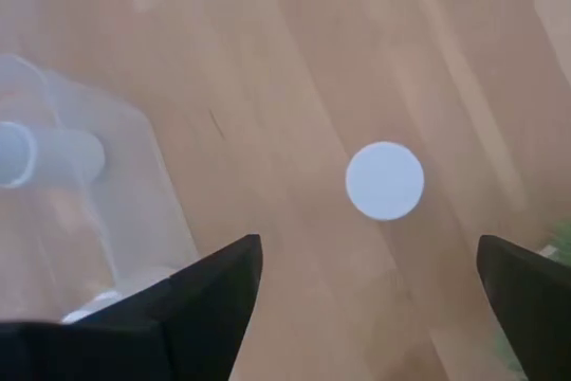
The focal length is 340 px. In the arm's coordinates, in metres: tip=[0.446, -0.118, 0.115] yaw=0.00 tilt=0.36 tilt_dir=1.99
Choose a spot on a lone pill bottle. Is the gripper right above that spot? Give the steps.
Lone pill bottle: at (386, 180)
Where the gripper would land: (378, 213)
Offset right in the image ≈ 0.005 m
Offset up in the image ≈ 0.021 m
Image right, in the arm's axes = (cos(yaw), sin(yaw)) = (cos(0.00), sin(0.00)) = (1.000, 0.000)
Image up, in the arm's axes = (-sin(yaw), cos(yaw)) = (0.000, 1.000)
Move = offset right · image right + offset up · image up = 0.005 · (1.000, 0.000) + 0.021 · (0.000, 1.000) = (0.005, 0.021) m
Goal = tip + move = (0.446, -0.118) + (0.005, 0.021) = (0.451, -0.097) m
Length of the move = √(0.005² + 0.021²) = 0.022 m
Lined up (within 0.02 m)? 0.022 ≥ 0.02, so no
